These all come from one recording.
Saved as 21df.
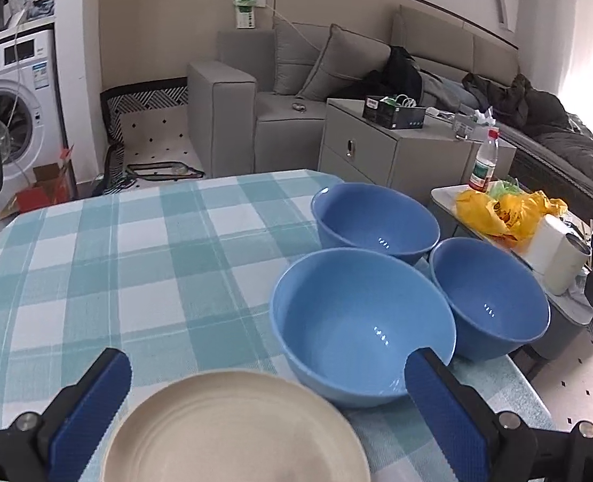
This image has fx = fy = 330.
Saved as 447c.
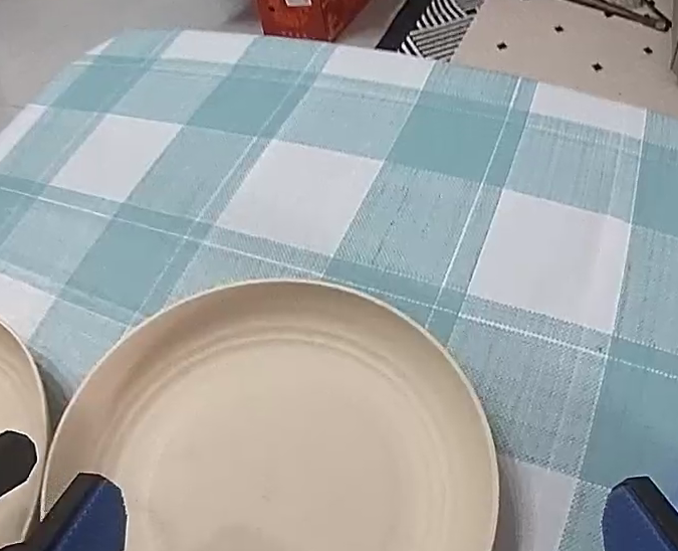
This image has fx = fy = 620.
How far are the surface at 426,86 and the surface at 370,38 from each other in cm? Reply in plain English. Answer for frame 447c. The straight-line distance between the surface at 426,86 and the surface at 370,38 is 89.4cm.
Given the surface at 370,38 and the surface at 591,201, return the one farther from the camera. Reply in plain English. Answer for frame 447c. When the surface at 370,38 and the surface at 591,201 are compared by camera distance, the farther is the surface at 370,38.
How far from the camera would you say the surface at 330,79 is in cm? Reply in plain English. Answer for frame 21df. The z-distance from the camera to the surface at 330,79 is 153.5cm.
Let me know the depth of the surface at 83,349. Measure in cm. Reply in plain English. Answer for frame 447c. The range from the camera to the surface at 83,349 is 31.8cm.
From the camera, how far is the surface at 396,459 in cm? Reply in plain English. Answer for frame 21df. The surface at 396,459 has a depth from the camera of 24.0cm.
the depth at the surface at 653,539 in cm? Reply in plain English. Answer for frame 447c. The depth at the surface at 653,539 is 8.5cm.
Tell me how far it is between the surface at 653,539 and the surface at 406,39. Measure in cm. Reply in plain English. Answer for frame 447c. Between the surface at 653,539 and the surface at 406,39, the distance is 123.3cm.
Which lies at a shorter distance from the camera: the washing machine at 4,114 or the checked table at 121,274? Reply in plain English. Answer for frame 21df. Checking the washing machine at 4,114 against the checked table at 121,274, the one with less depth is the checked table.
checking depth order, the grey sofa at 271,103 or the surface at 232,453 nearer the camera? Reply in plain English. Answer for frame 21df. Of the grey sofa at 271,103 and the surface at 232,453, the shallower in depth is the surface at 232,453.
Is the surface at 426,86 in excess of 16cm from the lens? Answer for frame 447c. Yes
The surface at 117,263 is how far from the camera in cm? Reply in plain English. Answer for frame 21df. The surface at 117,263 appears at a camera distance of 40.2cm.
